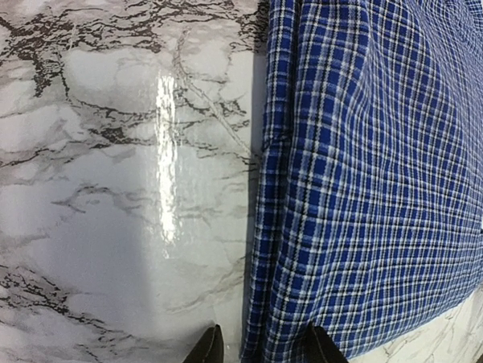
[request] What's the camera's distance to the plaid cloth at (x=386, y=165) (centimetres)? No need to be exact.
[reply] 10
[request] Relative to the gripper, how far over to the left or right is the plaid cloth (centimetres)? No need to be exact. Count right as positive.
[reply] 5
